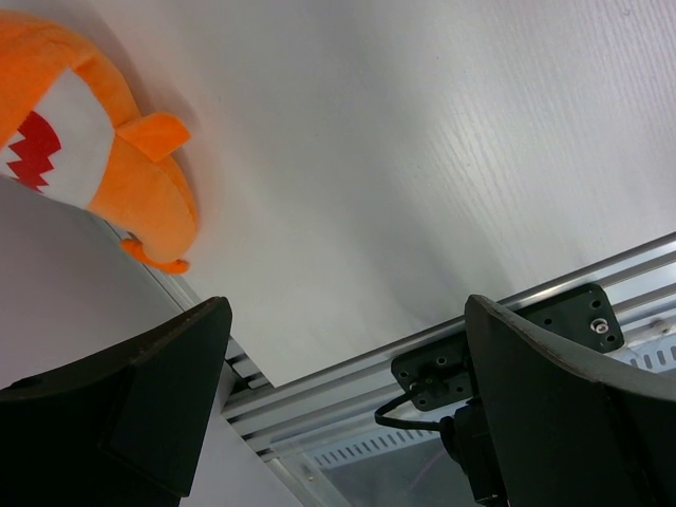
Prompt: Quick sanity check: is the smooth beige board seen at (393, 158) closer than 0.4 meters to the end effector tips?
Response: Yes.

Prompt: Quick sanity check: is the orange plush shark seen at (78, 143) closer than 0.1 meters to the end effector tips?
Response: No.

